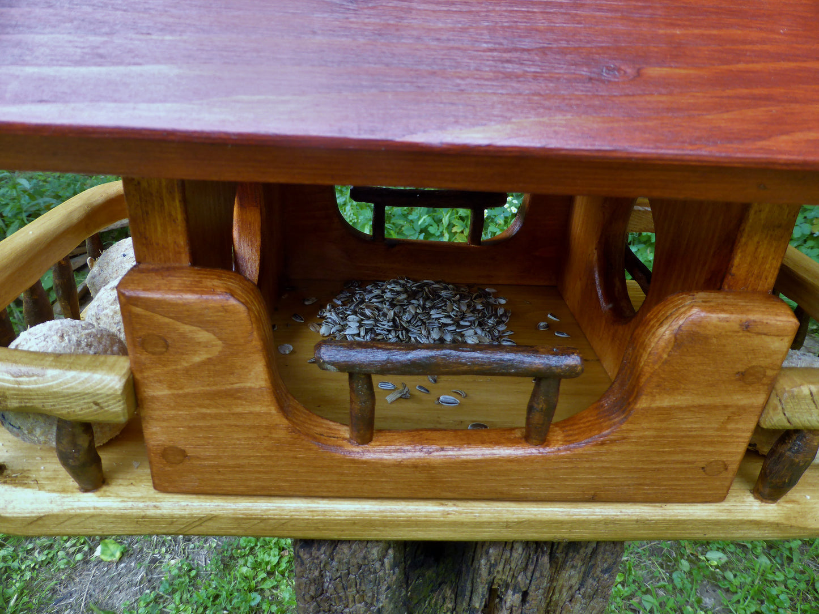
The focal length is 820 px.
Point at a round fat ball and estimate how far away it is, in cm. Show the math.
Position in the image: (106, 311)
Edge pixels: (100, 290), (123, 342)
Apparent size = √((123 − 100)² + (342 − 290)²) = 57 px
Physical size ≈ 3.3 cm
Depth = focal length × physical size ÷ apparent size = 820 × 3.3 ÷ 57 = 47.5 cm
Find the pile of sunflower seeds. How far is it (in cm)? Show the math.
Position in the image: (417, 314)
Edge pixels: (318, 312), (509, 315)
Apparent size = √((509 − 318)² + (315 − 312)²) = 191 px
Physical size ≈ 12.1 cm
Depth = focal length × physical size ÷ apparent size = 820 × 12.1 ÷ 191 = 51.9 cm
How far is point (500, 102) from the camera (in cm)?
30.0
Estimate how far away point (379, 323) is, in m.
0.512
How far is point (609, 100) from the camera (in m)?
0.304
